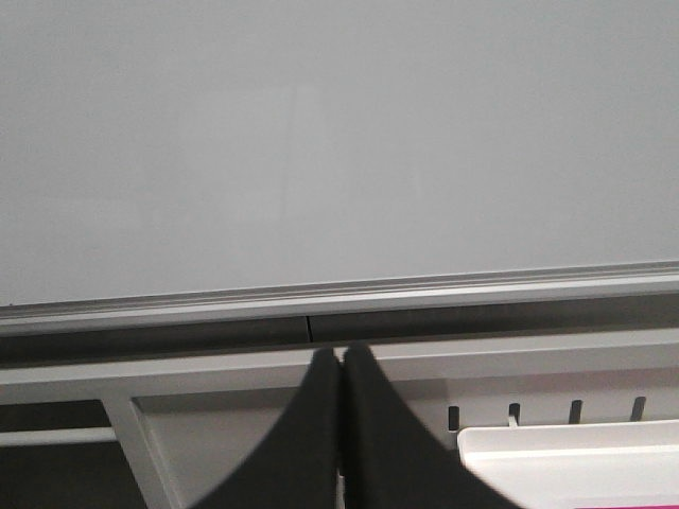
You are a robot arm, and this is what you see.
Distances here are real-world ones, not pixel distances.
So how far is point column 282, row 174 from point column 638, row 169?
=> I get 179 millimeters.
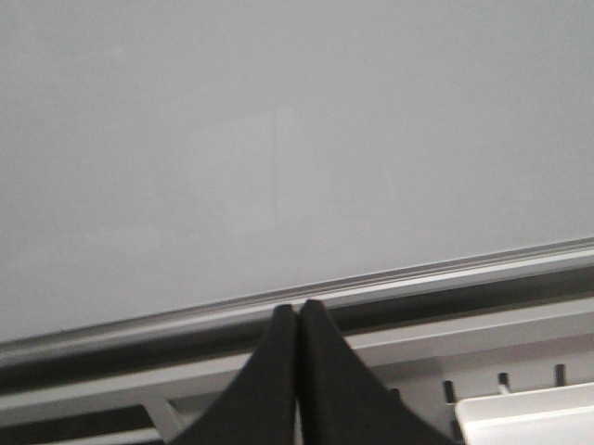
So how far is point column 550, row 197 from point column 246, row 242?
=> I get 186 millimeters.
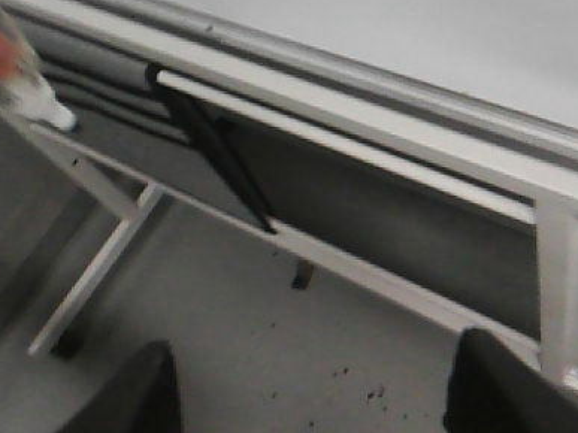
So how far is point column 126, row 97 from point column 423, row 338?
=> I get 713 millimeters.
